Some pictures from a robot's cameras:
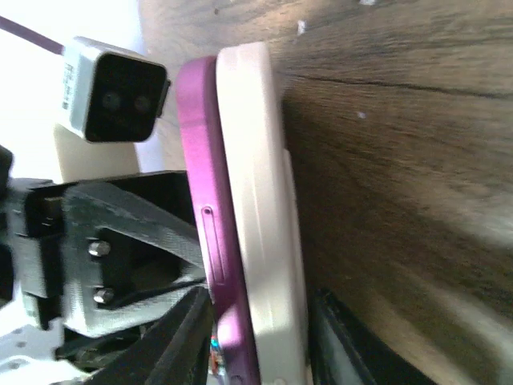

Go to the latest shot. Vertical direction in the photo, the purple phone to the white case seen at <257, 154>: down.
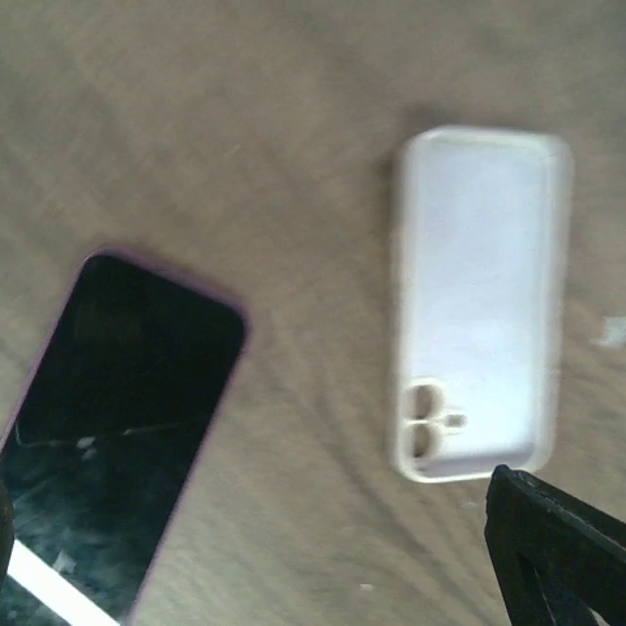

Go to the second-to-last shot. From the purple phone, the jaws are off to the right as seen in the photo.
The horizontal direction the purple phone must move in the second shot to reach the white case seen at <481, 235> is right.
